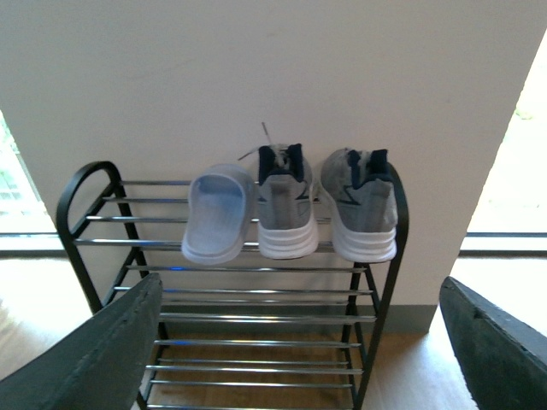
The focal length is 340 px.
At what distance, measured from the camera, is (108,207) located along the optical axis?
2.002 feet

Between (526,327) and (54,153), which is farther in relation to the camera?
(54,153)

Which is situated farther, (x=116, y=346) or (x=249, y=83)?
(x=249, y=83)

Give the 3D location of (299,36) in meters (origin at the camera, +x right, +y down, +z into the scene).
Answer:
(0.037, -0.249, 0.486)

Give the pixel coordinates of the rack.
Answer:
[249, 294]

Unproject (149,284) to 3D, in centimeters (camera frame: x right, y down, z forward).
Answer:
(-3.3, 2.0, 9.0)

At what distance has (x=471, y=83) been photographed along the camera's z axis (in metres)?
0.521

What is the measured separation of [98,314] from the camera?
77mm

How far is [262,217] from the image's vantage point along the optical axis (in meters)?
0.406

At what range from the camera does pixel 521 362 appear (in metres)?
0.070

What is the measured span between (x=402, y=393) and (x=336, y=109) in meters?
0.684

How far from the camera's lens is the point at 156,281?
98 millimetres

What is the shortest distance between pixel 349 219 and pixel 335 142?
0.219 m

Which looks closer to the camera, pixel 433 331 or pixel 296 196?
pixel 296 196

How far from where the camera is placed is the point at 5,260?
1285 millimetres

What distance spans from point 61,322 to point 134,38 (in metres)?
0.916

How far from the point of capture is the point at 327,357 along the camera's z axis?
0.892 meters

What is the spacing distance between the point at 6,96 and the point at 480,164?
31.79 inches
